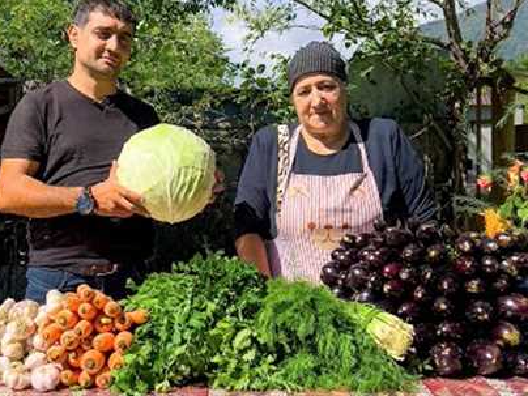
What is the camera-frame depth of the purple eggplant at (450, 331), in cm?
215.0
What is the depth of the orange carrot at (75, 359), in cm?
209.8
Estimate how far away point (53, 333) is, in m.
2.121
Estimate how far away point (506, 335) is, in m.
2.146
